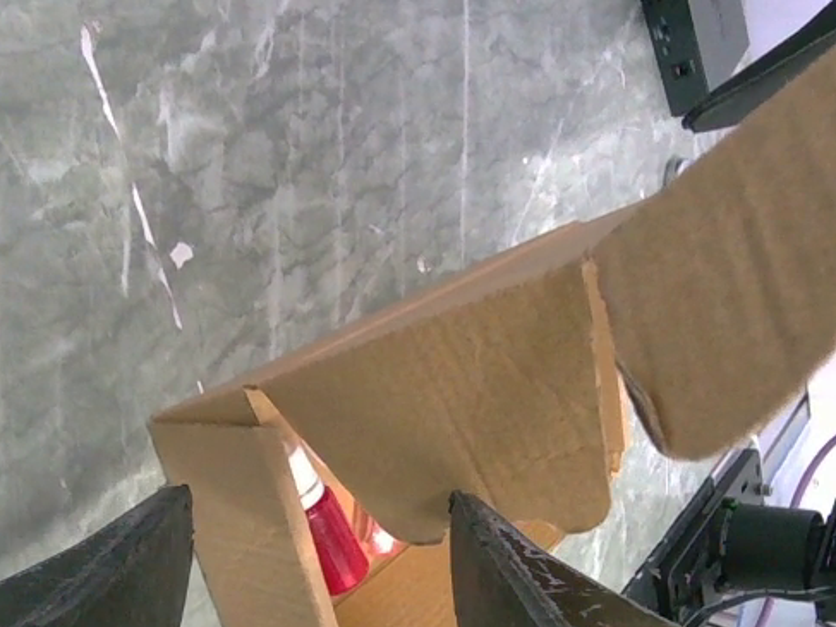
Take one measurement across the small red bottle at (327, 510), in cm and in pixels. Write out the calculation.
Physical size: about 4.2 cm
Edges: (313, 466), (352, 587)
Size in the image = sqrt((352 - 313)^2 + (587 - 466)^2) = 127 px
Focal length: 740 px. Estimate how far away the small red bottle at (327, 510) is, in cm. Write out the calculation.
Distance from the camera = focal length * physical size / size in the image = 740 * 4.2 / 127 = 24.5 cm
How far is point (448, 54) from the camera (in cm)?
30.7
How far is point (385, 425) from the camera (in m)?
0.15
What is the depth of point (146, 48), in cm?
20.7
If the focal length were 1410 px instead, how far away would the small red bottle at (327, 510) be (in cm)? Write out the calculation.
Distance from the camera = focal length * physical size / size in the image = 1410 * 4.2 / 127 = 46.6 cm
